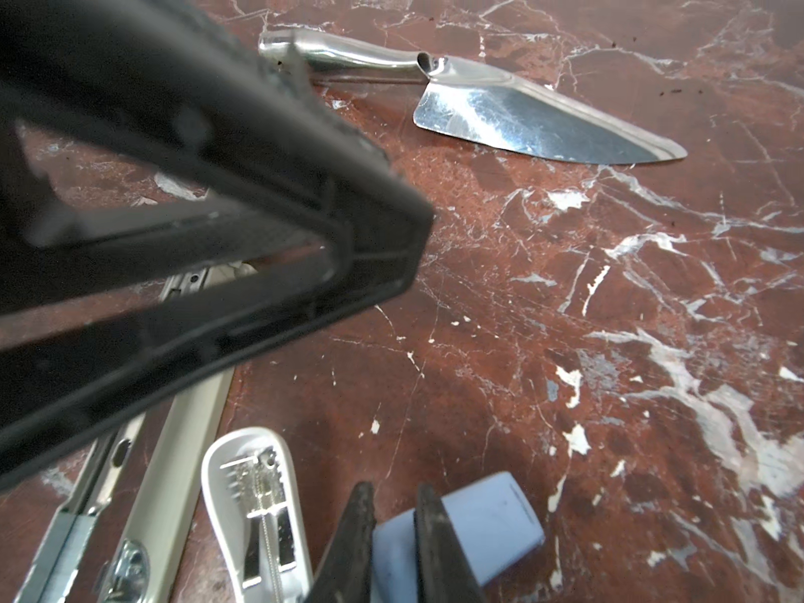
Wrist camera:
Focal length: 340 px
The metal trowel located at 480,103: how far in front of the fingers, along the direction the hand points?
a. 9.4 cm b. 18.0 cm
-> b
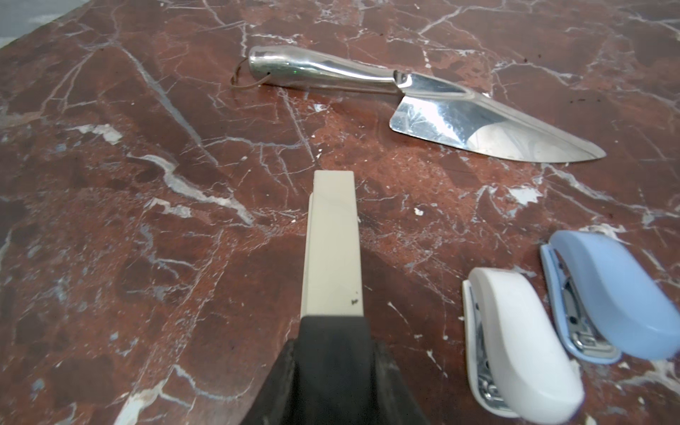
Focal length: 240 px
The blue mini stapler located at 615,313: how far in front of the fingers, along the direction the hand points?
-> 1.3 cm
